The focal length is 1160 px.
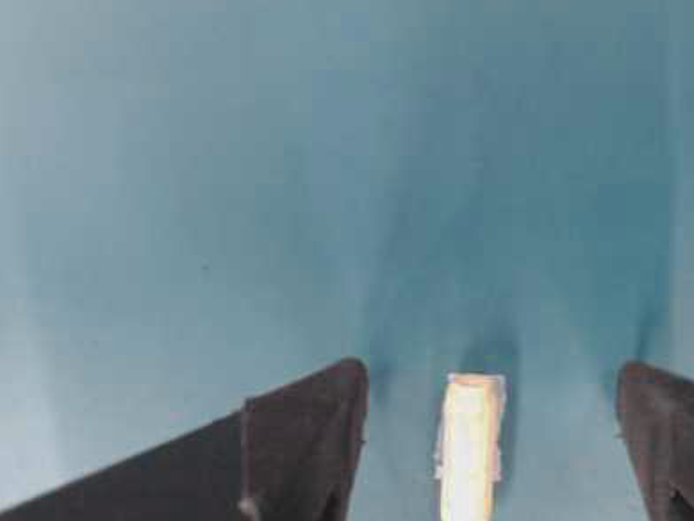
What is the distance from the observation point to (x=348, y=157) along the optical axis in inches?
6.78

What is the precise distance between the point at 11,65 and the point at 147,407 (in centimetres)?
5.5

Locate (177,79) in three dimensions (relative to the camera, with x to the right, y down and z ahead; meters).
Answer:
(-0.024, -0.026, 0.171)

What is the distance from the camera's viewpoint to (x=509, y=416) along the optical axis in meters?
0.18

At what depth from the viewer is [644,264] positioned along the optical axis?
17.2 centimetres

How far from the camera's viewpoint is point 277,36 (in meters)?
0.17

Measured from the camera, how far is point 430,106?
170 mm

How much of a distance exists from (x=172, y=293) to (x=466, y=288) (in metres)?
0.04

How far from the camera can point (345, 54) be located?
0.17 metres

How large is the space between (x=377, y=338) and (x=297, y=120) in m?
0.04

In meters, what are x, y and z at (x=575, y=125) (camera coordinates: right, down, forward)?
(0.033, -0.020, 0.169)

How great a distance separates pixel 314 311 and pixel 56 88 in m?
0.05

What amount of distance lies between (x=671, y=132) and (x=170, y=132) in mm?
73

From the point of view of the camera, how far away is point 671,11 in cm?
16.4

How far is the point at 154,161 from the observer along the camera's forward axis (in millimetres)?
174

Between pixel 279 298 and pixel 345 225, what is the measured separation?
0.050 ft

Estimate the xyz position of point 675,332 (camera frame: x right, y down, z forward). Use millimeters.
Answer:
(50, 11, 174)

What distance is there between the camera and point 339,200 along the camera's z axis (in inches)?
6.83
